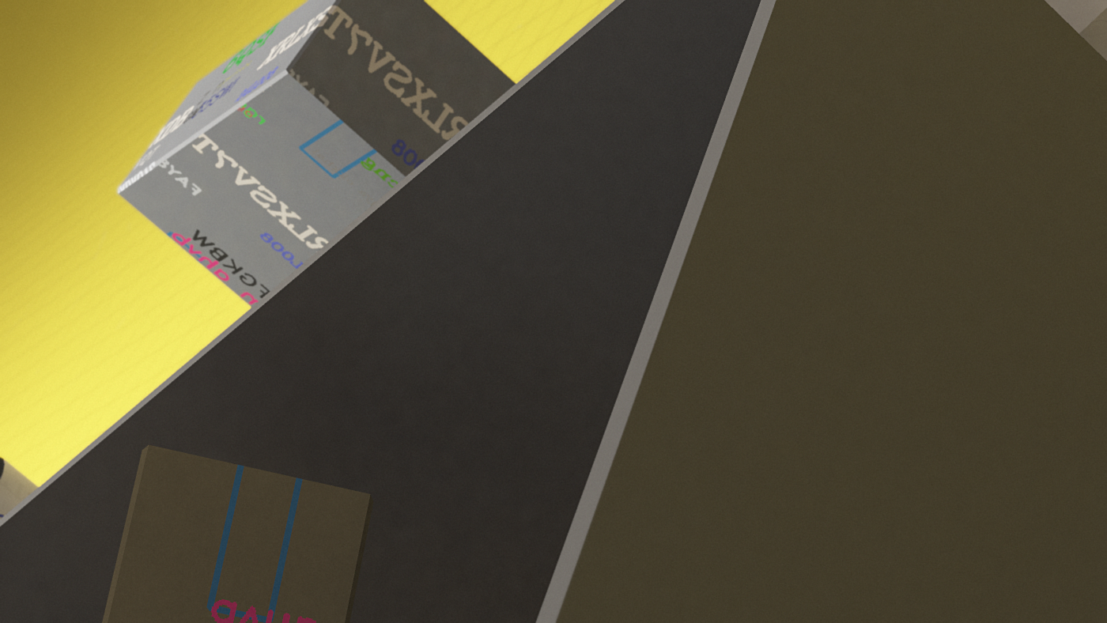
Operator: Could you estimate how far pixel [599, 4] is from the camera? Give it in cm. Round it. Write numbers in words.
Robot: One hundred twenty-nine centimetres
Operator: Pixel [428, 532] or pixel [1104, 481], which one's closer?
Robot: Pixel [1104, 481]
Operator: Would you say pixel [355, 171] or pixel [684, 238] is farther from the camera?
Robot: Pixel [355, 171]
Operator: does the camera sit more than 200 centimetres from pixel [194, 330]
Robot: No
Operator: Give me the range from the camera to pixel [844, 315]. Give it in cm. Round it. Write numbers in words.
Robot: Thirty-eight centimetres
